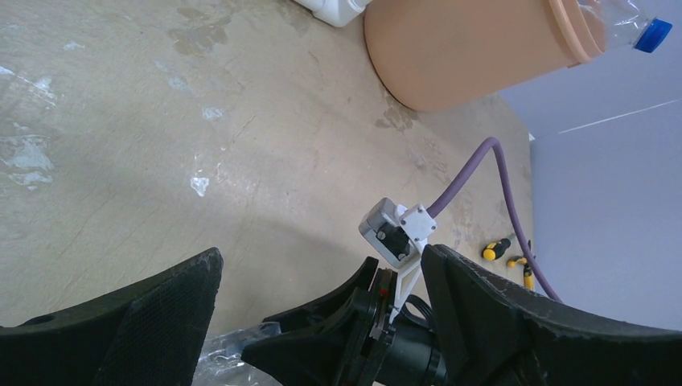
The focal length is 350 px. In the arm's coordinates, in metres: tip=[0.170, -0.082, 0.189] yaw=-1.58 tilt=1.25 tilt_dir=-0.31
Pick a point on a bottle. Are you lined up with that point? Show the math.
Bottle: pixel (638, 31)
Spot straight below the gripper: (182, 274)
Error right in the image ≈ 0.335 m
Error up in the image ≈ 0.255 m
Image right, in the arm's axes = (cos(yaw), sin(yaw)) = (cos(-1.58), sin(-1.58)) = (-0.009, -1.000)
Image up, in the arm's axes = (-sin(yaw), cos(yaw)) = (1.000, -0.009)
Move = error right * image right + error up * image up = 0.335 * (-0.009, -1.000) + 0.255 * (1.000, -0.009) = (0.252, -0.337) m
New position = tip + move = (0.170, -0.082) + (0.252, -0.337) = (0.422, -0.419) m
Length of the move = sqrt(0.252^2 + (-0.337)^2) = 0.421 m
Lined up (within 0.02 m)? 0.421 >= 0.02, so no
